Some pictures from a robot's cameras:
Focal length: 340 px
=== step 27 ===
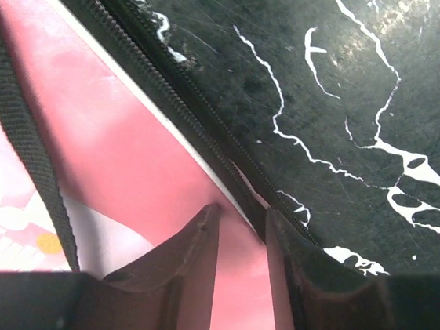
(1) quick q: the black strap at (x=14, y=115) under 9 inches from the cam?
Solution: Yep
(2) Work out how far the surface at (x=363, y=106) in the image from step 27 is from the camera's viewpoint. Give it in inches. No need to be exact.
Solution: Approx. 5 inches
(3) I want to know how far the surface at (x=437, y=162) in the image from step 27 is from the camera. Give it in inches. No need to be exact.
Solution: Approx. 5 inches
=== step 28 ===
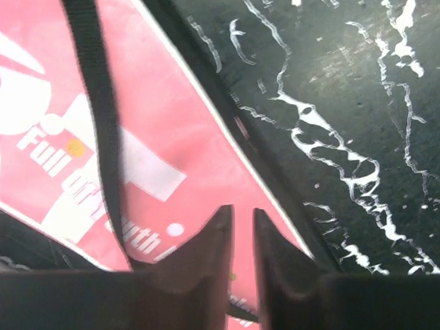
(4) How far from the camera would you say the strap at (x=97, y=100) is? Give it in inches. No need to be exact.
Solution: Approx. 8 inches
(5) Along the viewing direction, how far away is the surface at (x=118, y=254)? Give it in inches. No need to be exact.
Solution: Approx. 10 inches
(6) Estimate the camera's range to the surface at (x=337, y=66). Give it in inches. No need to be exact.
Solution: Approx. 8 inches
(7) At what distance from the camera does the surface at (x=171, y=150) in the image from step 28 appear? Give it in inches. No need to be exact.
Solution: Approx. 9 inches
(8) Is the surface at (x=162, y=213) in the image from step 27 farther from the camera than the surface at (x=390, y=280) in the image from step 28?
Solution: Yep
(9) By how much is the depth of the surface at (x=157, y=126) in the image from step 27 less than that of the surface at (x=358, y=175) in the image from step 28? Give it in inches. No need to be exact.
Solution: 4 inches
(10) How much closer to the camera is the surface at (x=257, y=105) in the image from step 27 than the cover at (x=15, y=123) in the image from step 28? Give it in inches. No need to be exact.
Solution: 3 inches
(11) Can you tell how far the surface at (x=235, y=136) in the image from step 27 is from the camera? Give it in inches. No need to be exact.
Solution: Approx. 5 inches
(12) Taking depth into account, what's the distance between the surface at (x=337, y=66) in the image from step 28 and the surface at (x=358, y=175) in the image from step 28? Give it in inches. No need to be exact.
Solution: Approx. 3 inches
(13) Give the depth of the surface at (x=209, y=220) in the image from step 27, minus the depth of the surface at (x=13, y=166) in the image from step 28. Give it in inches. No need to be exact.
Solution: -4 inches
